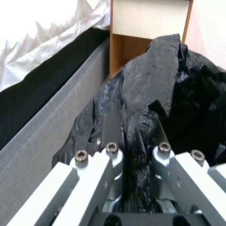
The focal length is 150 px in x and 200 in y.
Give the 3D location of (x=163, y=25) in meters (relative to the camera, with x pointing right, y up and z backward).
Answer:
(0.247, 0.320, -0.740)

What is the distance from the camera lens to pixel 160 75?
0.428 feet

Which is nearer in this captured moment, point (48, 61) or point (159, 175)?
point (159, 175)

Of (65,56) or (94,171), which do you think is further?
(65,56)

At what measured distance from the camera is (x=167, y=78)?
0.13 m

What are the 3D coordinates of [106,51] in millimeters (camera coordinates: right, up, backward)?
(-38, 289, -956)

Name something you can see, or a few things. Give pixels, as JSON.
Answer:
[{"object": "black bag", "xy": [208, 103]}]

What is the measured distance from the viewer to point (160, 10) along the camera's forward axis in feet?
2.34

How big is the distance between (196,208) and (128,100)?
0.238ft

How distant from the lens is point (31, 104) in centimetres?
46.6

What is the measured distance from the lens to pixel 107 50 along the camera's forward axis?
96.3cm

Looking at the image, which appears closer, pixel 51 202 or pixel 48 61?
pixel 51 202

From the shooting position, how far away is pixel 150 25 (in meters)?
0.76

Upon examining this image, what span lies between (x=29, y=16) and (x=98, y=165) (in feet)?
1.25

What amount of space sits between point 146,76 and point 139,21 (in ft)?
2.35

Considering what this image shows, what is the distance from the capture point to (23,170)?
44.4 cm

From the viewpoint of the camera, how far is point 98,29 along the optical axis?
0.86 metres

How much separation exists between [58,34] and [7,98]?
200 millimetres
